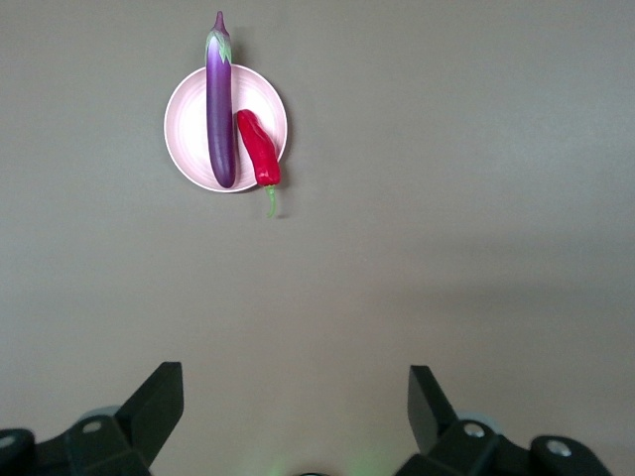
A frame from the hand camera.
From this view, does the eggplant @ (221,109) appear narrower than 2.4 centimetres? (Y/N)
N

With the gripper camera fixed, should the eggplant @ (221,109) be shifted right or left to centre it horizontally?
right

